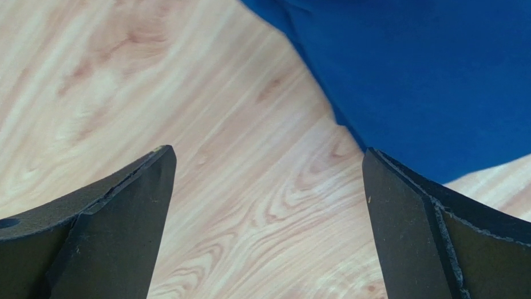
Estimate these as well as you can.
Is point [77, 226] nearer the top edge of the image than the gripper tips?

no

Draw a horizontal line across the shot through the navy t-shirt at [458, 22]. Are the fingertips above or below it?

below

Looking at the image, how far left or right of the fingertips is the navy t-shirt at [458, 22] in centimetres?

right: 12.0

